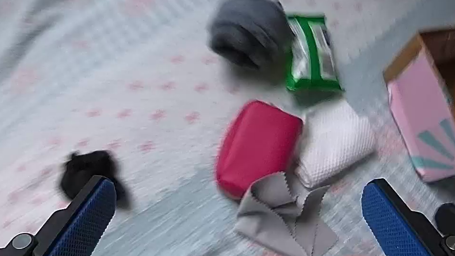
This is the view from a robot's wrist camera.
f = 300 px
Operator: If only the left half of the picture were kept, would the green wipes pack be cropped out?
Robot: Yes.
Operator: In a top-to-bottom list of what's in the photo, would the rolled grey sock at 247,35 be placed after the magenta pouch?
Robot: No.
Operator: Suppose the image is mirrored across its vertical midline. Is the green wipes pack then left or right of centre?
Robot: Left.
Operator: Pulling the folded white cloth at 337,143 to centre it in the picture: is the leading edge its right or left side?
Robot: Left.
